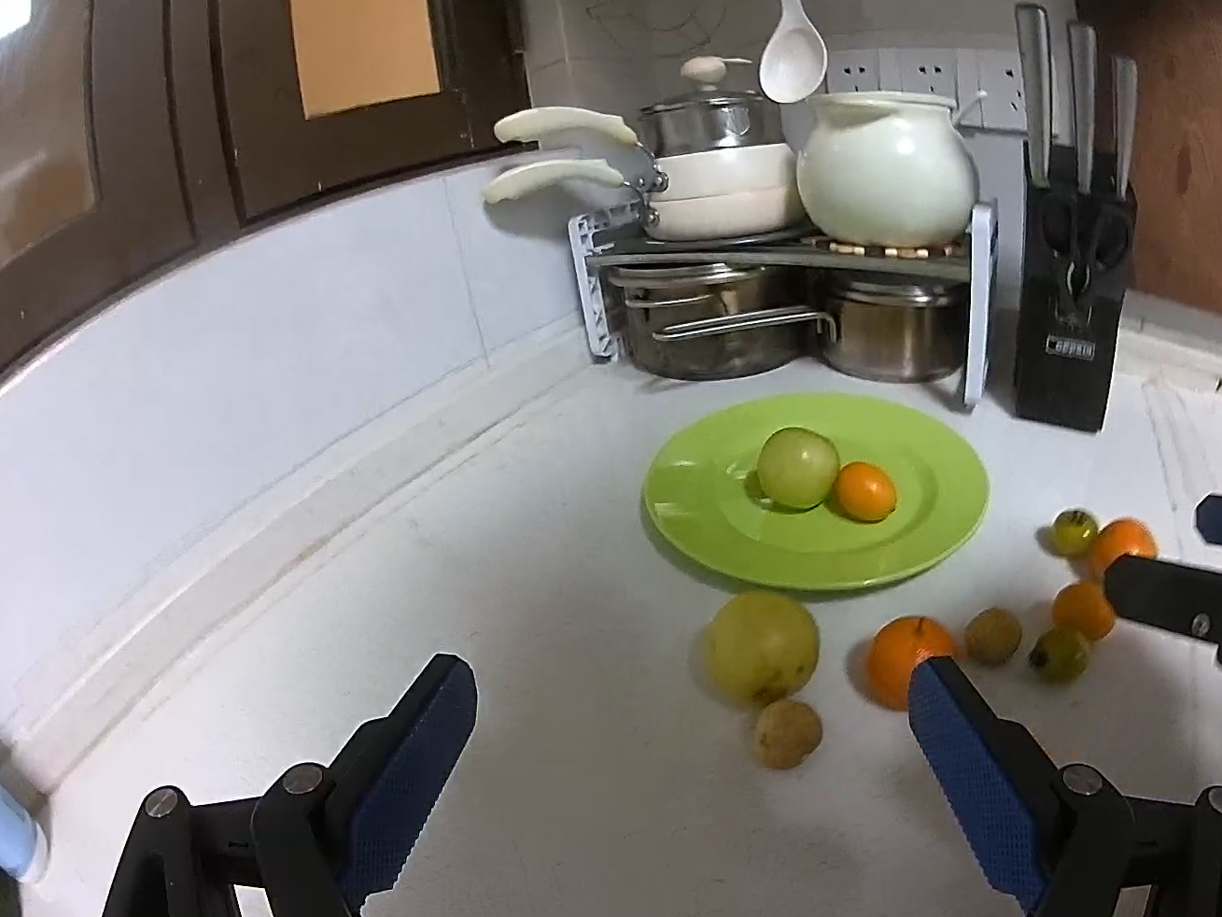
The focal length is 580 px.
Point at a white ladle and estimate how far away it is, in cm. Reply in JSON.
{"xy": [793, 63], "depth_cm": 41.7}
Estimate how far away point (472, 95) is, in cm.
46.9
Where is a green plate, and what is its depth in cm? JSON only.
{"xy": [706, 502], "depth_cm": 36.3}
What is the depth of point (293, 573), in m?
0.370
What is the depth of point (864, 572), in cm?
28.1
